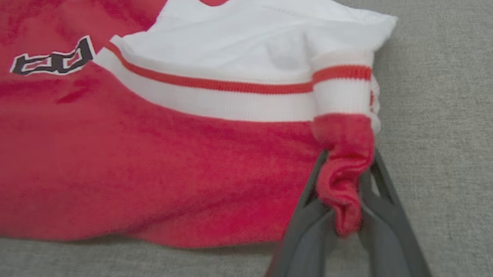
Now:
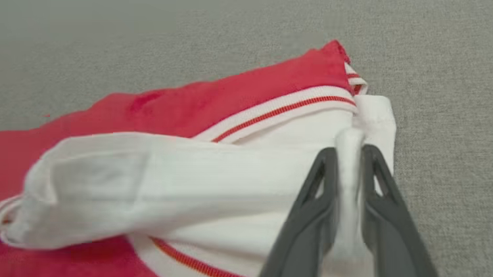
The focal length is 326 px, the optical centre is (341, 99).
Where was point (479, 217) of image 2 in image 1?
hidden
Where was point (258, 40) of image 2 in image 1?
hidden
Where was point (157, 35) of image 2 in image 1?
hidden
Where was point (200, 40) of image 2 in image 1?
hidden
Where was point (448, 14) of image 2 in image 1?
out of view
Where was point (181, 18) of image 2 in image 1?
out of view
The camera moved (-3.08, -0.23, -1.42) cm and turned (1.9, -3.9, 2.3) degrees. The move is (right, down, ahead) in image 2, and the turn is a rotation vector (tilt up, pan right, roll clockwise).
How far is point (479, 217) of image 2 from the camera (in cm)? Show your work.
Same point in image 1: hidden, so can't triangulate
Depth by eye ~ 13.6 cm
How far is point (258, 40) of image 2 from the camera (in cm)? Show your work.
Same point in image 1: hidden, so can't triangulate
Depth by eye ~ 25.9 cm
